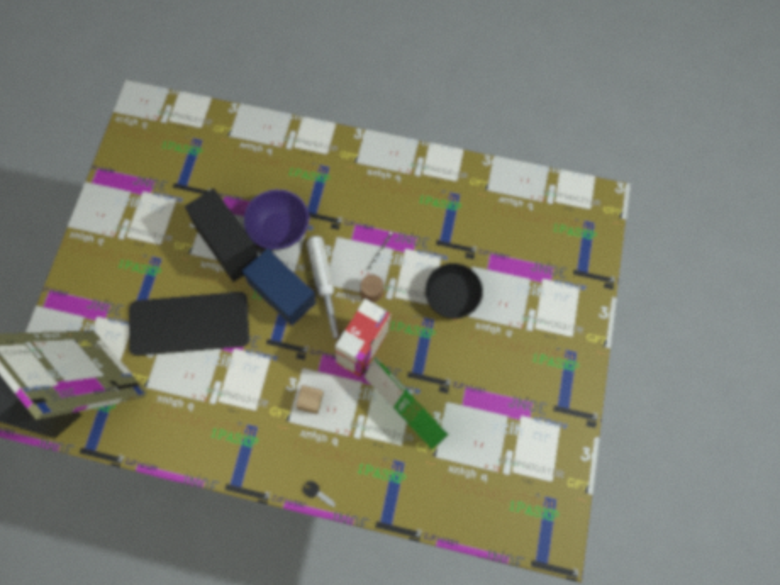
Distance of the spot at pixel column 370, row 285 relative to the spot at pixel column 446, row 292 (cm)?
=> 9.9
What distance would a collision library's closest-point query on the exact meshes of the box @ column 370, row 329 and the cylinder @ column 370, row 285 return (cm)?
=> 2.5
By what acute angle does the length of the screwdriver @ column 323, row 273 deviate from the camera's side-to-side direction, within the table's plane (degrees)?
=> 77
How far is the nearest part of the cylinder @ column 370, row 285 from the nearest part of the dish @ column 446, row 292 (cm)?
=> 5.1
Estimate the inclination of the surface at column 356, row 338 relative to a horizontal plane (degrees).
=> 0
